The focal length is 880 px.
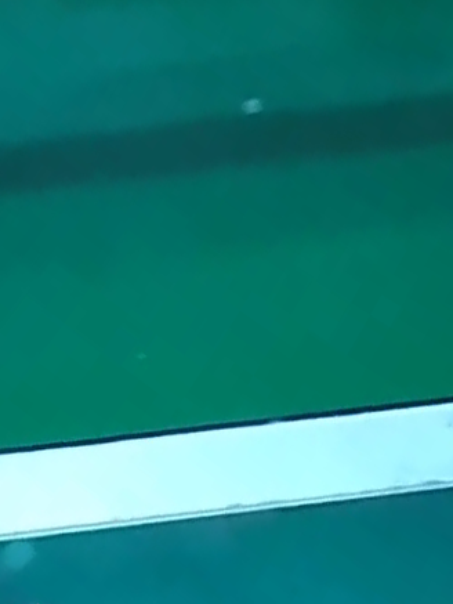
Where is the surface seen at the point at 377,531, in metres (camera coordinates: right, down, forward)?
(0.070, 0.105, 0.415)

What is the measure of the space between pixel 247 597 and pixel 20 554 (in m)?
0.107

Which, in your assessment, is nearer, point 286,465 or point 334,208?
point 286,465

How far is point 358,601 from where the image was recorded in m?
0.406

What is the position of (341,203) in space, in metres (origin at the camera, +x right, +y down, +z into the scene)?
(0.067, -0.057, 0.508)

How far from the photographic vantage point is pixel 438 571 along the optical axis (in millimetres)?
402

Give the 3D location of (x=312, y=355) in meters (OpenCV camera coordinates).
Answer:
(0.051, 0.031, 0.519)

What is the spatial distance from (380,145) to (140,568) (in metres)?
0.268

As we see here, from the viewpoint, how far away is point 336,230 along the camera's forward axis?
509 mm

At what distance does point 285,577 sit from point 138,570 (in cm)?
6.8

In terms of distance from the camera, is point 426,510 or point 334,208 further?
point 334,208

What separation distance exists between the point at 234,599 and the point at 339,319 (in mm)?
173

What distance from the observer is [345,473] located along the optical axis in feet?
1.407

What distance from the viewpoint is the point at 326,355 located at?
1.707 ft

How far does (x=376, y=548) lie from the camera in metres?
0.413

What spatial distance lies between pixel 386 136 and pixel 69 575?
0.295 m

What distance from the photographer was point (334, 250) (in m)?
0.511

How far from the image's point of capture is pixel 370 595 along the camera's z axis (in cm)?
40.6

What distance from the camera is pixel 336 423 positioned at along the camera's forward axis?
443mm

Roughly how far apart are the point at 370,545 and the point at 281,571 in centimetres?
4.3

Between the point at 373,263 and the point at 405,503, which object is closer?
the point at 405,503
